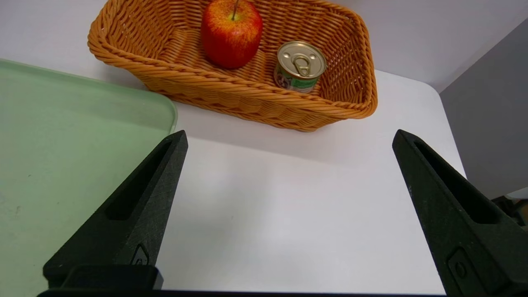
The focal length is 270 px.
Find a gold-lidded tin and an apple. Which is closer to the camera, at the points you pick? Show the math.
Gold-lidded tin: at (301, 65), depth ≈ 35.0 cm
Apple: at (232, 20), depth ≈ 31.5 cm
Compare the depths: 31.5 < 35.0
Closer to the camera: apple
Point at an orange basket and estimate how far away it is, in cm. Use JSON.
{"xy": [143, 36], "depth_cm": 32.0}
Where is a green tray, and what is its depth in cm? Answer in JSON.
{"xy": [83, 125], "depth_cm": 28.9}
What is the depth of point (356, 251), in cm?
28.8
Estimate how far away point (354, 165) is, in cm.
34.8
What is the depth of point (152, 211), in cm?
8.2
